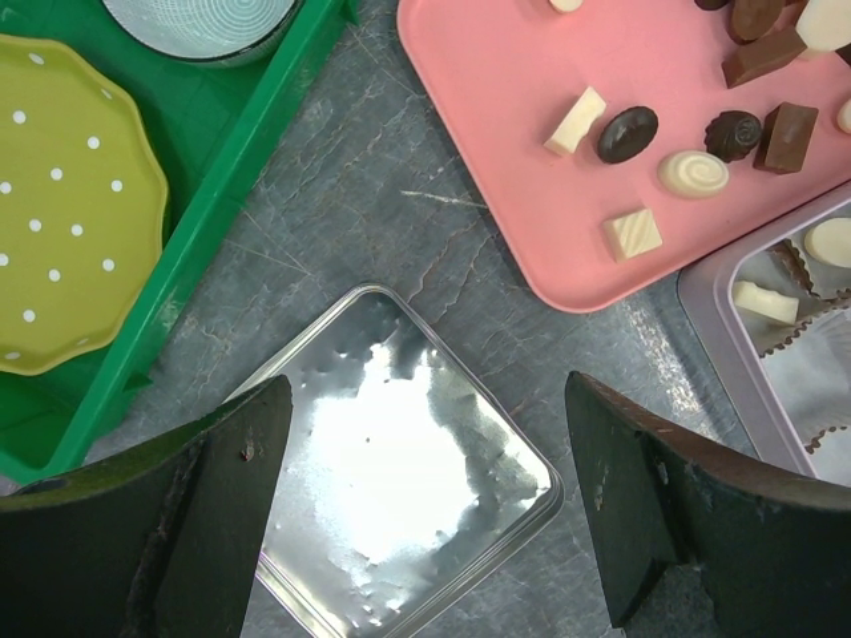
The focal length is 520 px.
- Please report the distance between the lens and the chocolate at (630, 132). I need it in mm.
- The chocolate at (630, 132) sits about 286 millimetres away.
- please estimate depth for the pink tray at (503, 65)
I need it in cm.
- About 30.4 centimetres from the camera.
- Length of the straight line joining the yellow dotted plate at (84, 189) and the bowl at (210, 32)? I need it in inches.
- About 4.7 inches, straight-line.
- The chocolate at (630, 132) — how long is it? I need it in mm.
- About 37 millimetres.
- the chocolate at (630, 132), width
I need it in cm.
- That'd be about 2.4 centimetres.
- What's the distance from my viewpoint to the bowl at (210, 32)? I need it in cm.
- Around 29.1 centimetres.
